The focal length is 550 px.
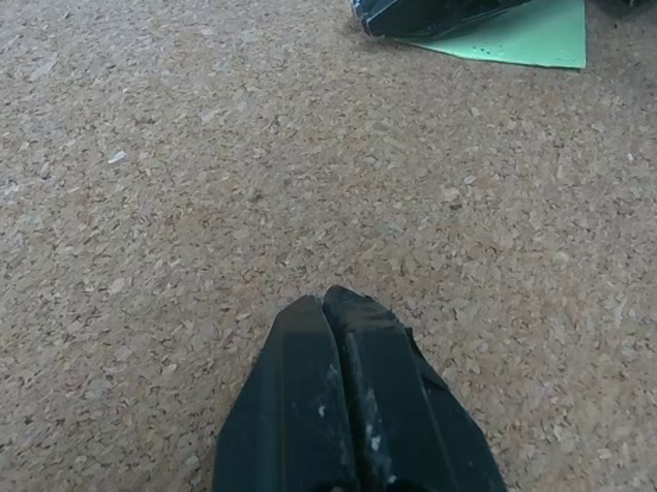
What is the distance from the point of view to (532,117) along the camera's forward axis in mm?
146

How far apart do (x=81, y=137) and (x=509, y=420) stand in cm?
11.2

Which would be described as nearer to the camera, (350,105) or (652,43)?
(350,105)

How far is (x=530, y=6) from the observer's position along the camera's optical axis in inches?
6.92

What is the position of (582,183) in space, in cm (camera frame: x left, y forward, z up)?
(-5.9, 13.3, 1.4)

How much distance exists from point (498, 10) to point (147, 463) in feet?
0.474

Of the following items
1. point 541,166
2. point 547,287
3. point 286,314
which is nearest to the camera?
point 286,314

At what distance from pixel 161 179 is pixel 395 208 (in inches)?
2.08

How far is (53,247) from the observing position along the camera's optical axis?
0.362ft

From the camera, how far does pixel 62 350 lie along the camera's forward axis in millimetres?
97

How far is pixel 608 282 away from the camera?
117 millimetres

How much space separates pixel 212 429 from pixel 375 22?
113mm

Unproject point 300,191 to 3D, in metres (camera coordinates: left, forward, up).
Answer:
(0.006, 0.124, 0.012)

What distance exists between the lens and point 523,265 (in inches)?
4.63

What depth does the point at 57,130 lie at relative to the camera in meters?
0.130

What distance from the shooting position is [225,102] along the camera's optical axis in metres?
0.140

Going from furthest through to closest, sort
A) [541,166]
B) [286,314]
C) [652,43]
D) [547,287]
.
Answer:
[652,43]
[541,166]
[547,287]
[286,314]

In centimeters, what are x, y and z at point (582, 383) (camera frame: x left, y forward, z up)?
(-4.6, 10.3, -2.5)

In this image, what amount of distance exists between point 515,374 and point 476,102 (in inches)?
2.96

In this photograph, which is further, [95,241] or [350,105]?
[350,105]

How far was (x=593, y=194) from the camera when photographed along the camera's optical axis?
0.431ft

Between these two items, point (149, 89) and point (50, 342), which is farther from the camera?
point (149, 89)

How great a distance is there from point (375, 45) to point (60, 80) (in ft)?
0.283
